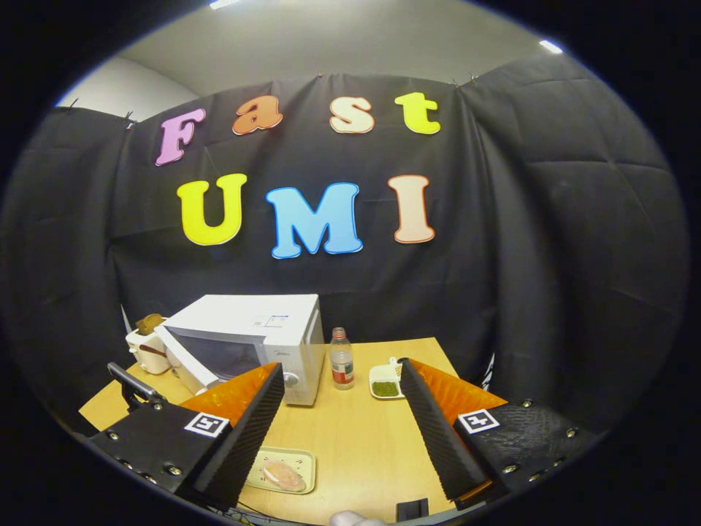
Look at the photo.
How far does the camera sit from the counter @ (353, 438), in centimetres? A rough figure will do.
~37cm
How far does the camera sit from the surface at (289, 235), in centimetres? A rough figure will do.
~85cm
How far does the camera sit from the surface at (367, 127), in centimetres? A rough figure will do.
~83cm
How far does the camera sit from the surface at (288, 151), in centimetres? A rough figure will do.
~82cm
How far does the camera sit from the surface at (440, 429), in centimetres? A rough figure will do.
~7cm
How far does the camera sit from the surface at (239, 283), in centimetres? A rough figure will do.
~85cm
